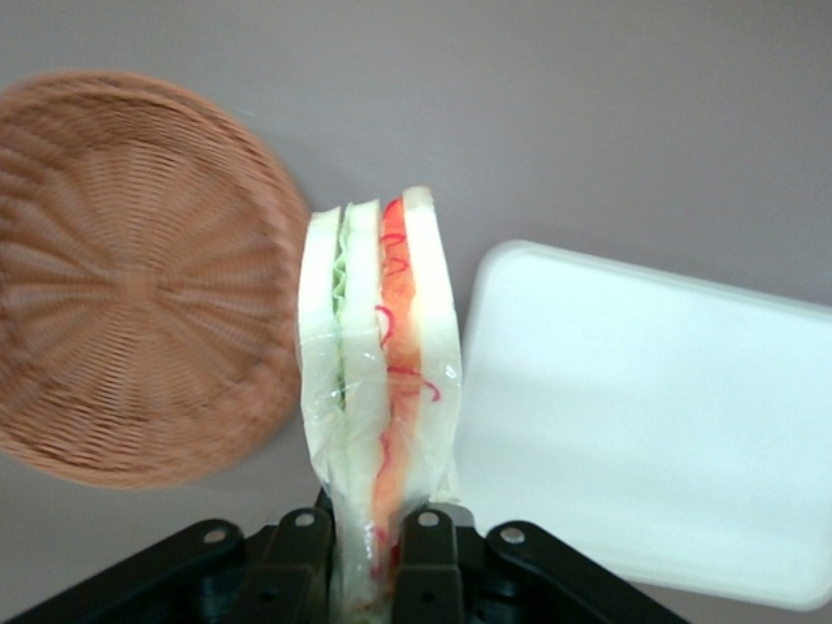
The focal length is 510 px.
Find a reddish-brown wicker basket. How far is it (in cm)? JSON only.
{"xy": [131, 273], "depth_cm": 38.9}
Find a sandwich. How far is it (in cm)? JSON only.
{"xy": [378, 365], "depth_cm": 13.2}
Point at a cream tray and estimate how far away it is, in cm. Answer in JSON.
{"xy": [650, 416], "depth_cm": 43.3}
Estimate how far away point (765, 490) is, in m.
0.45
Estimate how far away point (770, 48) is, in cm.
40.0
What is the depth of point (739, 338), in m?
0.43
